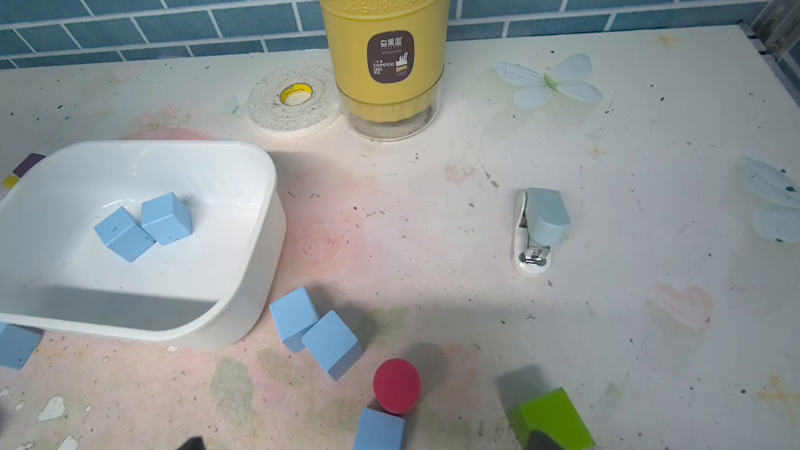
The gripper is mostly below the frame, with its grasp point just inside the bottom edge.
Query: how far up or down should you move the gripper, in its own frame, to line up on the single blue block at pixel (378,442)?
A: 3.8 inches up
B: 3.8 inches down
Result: B
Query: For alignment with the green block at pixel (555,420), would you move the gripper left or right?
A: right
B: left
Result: A
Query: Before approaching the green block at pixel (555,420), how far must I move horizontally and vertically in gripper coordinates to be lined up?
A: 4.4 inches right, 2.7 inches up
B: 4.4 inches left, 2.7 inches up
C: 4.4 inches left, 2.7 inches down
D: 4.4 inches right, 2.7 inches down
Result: D
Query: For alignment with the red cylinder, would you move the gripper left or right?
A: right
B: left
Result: A
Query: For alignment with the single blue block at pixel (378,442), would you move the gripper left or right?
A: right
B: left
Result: A
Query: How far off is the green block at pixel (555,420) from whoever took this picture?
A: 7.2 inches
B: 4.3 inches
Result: A
